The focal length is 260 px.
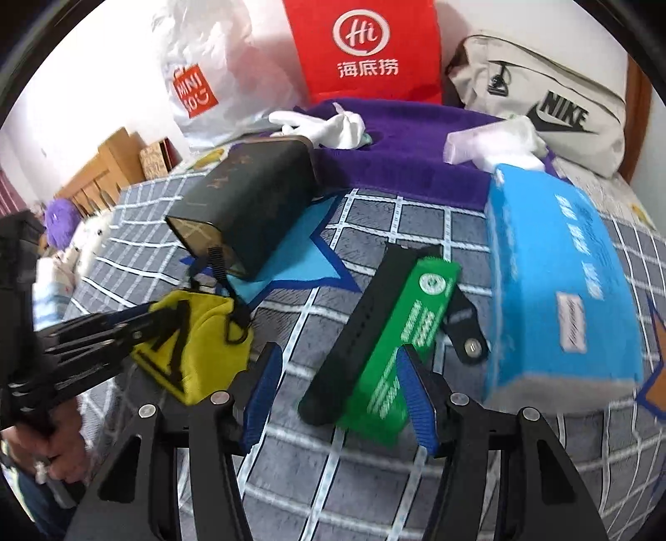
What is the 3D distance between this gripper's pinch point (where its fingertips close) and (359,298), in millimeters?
46

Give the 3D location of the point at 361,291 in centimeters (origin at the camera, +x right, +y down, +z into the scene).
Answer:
(1.5, 0.6, 16.7)

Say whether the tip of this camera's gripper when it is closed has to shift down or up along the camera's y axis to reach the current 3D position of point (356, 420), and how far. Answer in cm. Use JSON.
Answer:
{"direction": "down", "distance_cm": 3.2}

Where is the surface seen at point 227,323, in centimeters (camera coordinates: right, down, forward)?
(-6.5, 2.4, 14.1)

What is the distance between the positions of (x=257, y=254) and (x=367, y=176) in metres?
0.119

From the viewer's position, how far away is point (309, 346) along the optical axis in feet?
0.485

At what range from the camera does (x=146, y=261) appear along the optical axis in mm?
232

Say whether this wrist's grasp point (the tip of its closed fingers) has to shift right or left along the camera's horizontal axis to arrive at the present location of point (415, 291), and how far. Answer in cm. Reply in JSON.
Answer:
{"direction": "right", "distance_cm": 4.8}

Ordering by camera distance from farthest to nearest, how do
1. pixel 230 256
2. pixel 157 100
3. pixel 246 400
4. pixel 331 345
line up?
pixel 157 100
pixel 230 256
pixel 331 345
pixel 246 400

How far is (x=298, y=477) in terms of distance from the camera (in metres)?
0.104

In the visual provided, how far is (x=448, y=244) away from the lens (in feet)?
0.597

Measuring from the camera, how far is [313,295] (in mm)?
169

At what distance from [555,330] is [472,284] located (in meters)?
0.087

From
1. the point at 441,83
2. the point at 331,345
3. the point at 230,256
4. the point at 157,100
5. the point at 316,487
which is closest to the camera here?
the point at 316,487

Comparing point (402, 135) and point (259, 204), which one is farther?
point (402, 135)

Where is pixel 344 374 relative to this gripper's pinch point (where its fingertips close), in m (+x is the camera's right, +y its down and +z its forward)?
(0.002, 0.013, 0.002)

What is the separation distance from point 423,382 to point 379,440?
0.157 ft

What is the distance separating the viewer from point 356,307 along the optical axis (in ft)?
0.515

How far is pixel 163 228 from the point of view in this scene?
26.3 cm

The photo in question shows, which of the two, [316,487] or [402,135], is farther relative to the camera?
[402,135]

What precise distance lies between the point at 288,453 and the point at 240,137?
1.590 ft

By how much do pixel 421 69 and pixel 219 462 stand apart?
454 mm

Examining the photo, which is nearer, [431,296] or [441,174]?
[431,296]

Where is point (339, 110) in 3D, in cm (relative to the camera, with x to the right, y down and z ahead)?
(0.1, -26.0, 32.4)

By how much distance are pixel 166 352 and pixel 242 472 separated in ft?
0.324

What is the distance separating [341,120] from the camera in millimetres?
251

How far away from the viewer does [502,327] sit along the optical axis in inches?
4.33
